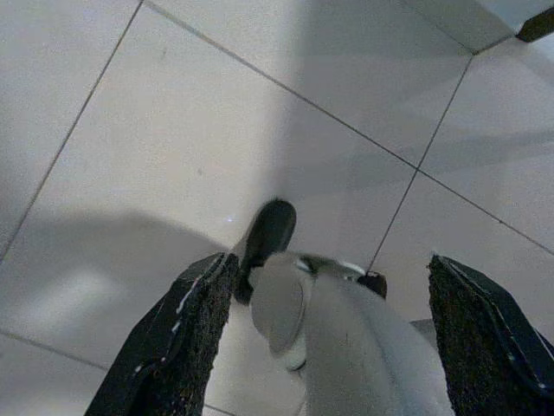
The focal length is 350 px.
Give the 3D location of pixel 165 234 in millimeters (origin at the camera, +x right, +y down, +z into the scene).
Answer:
(-191, 45, 589)

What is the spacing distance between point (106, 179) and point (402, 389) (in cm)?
55.2

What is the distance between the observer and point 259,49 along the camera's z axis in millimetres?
603

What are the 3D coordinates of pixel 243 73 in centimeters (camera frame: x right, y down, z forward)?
(-6.2, -23.0, 60.5)

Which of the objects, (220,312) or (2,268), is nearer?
(220,312)

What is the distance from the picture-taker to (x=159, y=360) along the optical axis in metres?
0.068

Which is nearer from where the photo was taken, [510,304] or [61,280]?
[510,304]

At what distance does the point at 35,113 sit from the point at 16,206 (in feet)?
0.475

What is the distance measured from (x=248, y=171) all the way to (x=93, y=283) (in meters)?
0.313

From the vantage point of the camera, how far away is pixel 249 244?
1.995 feet

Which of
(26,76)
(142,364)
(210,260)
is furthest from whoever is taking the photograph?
(26,76)

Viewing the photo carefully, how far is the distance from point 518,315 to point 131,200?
579 mm

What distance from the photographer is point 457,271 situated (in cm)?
9.4

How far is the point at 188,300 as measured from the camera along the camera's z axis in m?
0.082

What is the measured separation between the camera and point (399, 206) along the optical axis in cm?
68.9

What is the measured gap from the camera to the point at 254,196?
0.619 metres

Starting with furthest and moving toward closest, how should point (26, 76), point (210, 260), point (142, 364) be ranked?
point (26, 76) → point (210, 260) → point (142, 364)

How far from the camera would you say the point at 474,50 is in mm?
695

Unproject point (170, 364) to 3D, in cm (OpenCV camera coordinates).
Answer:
(-2.2, 3.1, 7.0)

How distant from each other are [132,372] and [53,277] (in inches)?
23.38

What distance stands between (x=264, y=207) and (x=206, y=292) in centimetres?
53.3

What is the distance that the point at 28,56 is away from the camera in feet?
1.729

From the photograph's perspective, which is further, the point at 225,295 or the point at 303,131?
the point at 303,131
